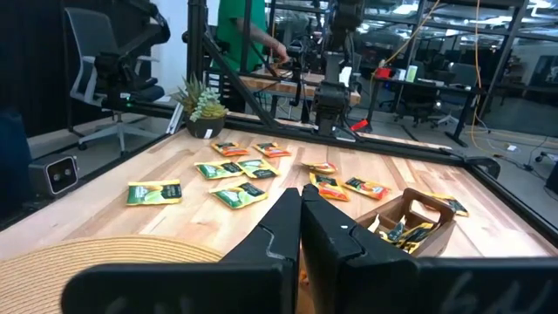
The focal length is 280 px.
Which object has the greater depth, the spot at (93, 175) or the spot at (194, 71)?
the spot at (194, 71)

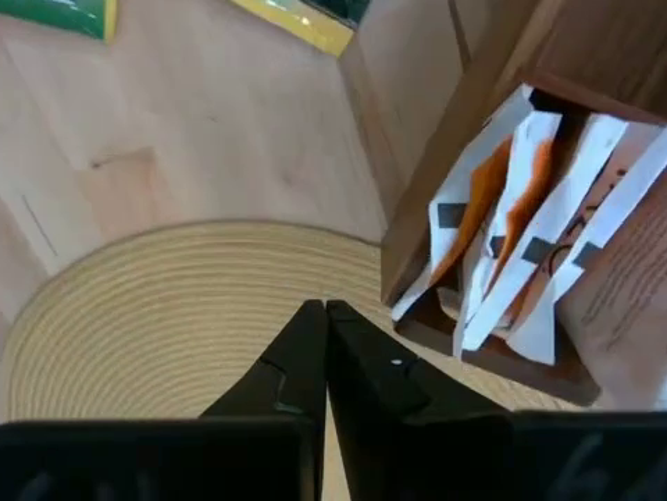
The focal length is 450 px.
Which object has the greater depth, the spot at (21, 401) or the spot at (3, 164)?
the spot at (21, 401)

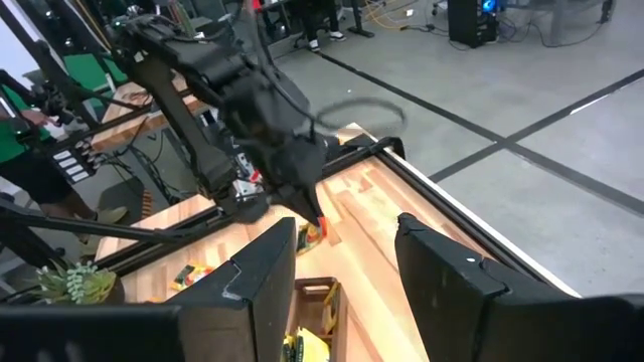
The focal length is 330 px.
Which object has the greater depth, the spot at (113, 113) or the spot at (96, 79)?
the spot at (96, 79)

